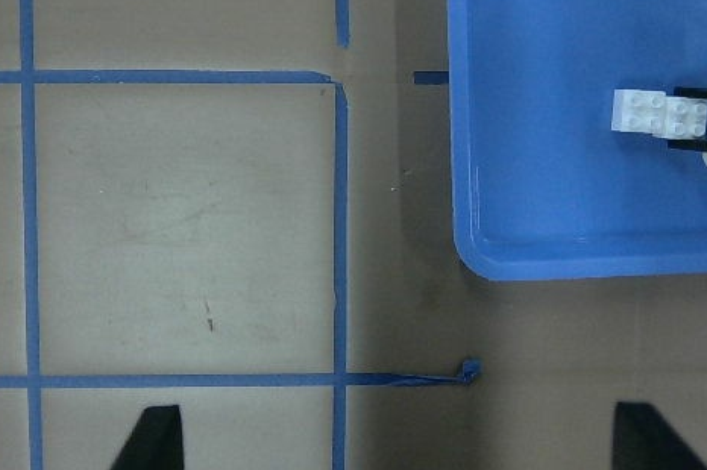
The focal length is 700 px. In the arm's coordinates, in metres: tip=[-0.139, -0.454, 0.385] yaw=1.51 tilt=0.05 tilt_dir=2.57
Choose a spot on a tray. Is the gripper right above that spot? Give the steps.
Tray: at (571, 11)
Spot straight below the gripper: (350, 202)
Error right in the picture ≈ 0.171 m
Error up in the picture ≈ 0.147 m
Picture right, in the arm's axes = (cos(yaw), sin(yaw)) = (cos(1.51), sin(1.51)) = (0.061, 0.998)
Picture up, in the arm's axes = (-sin(yaw), cos(yaw)) = (-0.998, 0.061)
Move = error right × picture right + error up × picture up = 0.171 × (0.061, 0.998) + 0.147 × (-0.998, 0.061) = (-0.136, 0.180) m
Target = tip + move = (-0.139, -0.454) + (-0.136, 0.180) = (-0.275, -0.274) m
Distance to move = √((-0.136)² + 0.180²) = 0.226 m
Lined up (within 0.02 m)? 0.226 ≥ 0.02, so no
